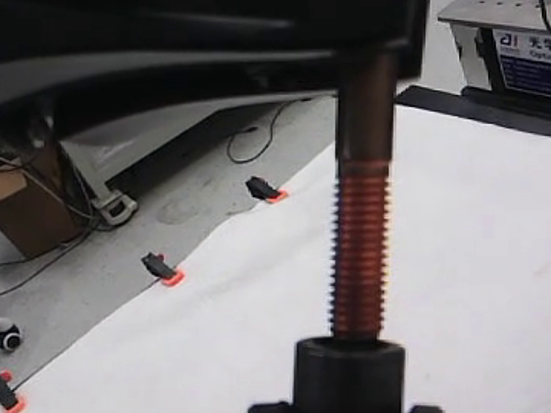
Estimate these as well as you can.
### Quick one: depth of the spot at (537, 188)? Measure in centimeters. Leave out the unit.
59.0

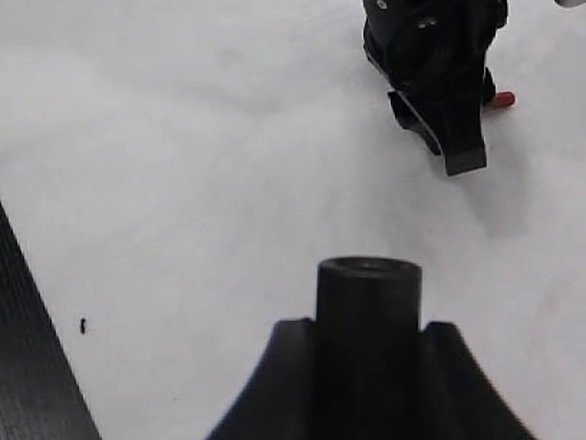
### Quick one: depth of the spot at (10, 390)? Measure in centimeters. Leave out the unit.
37.9

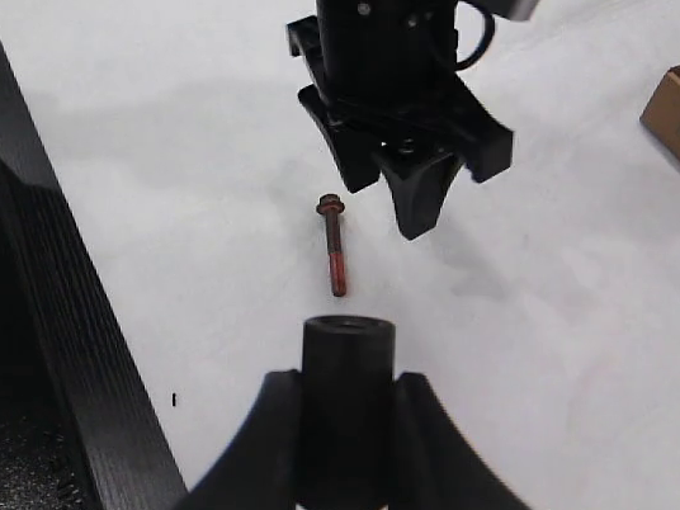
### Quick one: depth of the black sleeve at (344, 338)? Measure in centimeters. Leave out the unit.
10.7

